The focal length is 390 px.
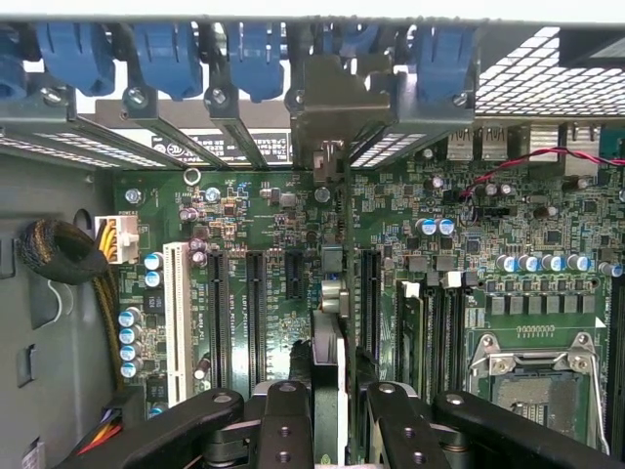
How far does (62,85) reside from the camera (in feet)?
0.303

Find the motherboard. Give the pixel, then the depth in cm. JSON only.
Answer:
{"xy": [244, 215], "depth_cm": 20.6}

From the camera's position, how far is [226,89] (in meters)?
0.095

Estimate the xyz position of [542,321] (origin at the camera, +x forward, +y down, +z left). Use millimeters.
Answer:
(216, 47, -131)

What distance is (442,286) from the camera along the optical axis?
20.1cm

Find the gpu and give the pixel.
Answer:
(330, 323)

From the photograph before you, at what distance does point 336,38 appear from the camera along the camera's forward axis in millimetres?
88

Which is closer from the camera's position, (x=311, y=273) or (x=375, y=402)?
(x=375, y=402)

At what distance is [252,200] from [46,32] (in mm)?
130

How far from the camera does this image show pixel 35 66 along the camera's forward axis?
92 mm

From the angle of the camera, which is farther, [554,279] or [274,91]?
[554,279]

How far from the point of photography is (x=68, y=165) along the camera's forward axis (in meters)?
0.170

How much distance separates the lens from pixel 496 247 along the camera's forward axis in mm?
212

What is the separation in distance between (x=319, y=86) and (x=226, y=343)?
156 mm

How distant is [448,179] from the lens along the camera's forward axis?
0.683 ft

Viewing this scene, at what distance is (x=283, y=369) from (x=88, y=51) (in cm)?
17.5

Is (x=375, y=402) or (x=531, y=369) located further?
(x=531, y=369)

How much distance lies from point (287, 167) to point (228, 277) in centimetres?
6.7

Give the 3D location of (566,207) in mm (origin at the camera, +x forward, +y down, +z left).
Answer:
(213, -18, -143)
